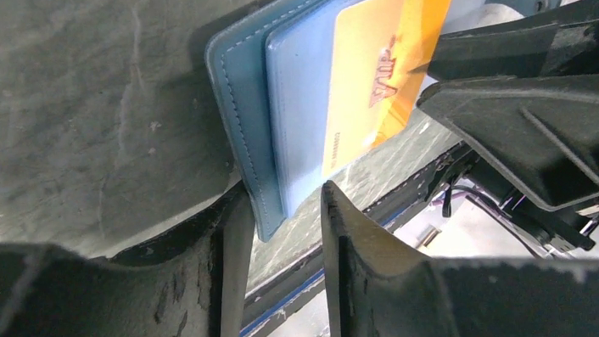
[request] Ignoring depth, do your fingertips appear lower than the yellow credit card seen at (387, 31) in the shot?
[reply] yes
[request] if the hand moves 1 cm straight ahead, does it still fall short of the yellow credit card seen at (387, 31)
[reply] yes
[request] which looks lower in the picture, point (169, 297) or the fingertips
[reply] point (169, 297)
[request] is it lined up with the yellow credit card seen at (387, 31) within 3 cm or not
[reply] no
